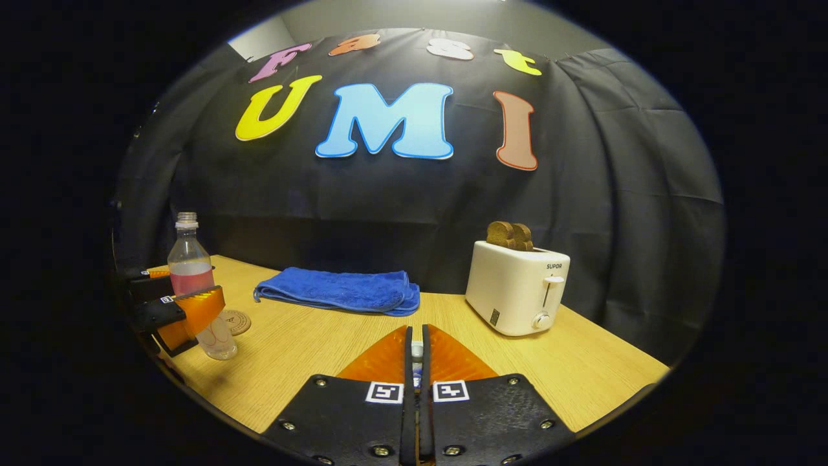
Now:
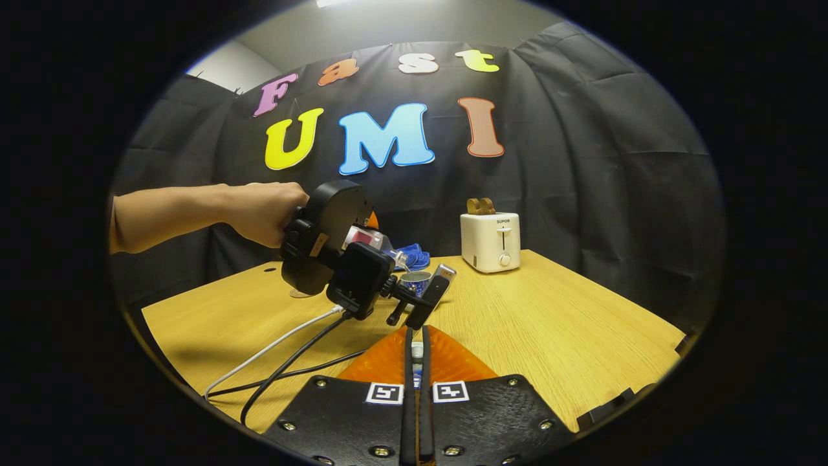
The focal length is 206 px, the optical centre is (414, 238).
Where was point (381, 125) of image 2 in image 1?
[388, 101]
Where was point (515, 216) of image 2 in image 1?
[565, 259]
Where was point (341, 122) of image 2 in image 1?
[338, 91]
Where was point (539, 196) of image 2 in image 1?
[569, 230]
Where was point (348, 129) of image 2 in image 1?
[344, 100]
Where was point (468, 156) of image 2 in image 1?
[494, 162]
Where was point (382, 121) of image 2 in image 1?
[391, 97]
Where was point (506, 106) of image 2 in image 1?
[544, 114]
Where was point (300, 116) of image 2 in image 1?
[293, 83]
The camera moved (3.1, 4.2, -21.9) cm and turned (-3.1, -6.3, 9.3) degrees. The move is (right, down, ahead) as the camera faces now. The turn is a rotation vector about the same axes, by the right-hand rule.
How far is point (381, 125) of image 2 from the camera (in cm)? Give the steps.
Match in image 1: (388, 101)
Lens distortion: too large to triangulate
Estimated depth: about 64.0 cm
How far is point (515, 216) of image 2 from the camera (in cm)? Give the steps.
Match in image 1: (565, 259)
Lens distortion: too large to triangulate
Estimated depth: about 44.9 cm
